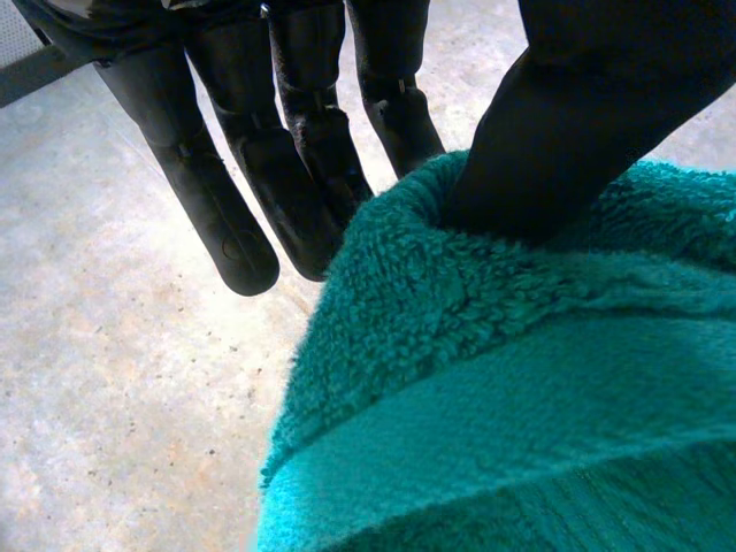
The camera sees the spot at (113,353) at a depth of 79.2 cm.
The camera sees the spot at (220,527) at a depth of 65.2 cm.
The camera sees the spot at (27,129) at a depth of 108.3 cm.
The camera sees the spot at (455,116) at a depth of 104.4 cm.
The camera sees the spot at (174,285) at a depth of 85.0 cm.
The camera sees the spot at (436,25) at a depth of 122.2 cm.
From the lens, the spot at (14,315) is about 83.9 cm away.
